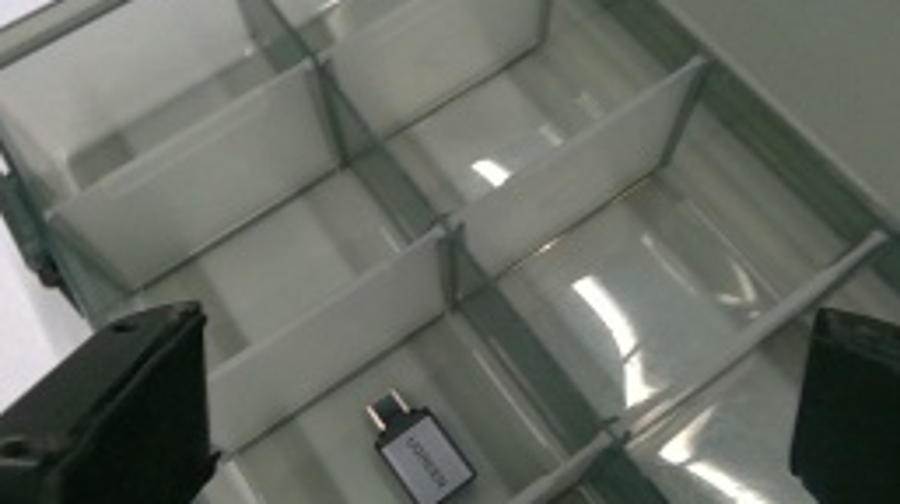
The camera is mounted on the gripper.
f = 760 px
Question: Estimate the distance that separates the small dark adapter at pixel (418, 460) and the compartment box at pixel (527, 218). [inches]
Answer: 2.2 in

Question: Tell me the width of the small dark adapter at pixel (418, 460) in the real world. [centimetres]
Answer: 1.3 cm

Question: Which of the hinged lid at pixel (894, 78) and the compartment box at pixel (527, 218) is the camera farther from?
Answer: the hinged lid

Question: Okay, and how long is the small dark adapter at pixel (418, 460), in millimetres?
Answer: 26 mm

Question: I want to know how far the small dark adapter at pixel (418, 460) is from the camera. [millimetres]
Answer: 162 mm

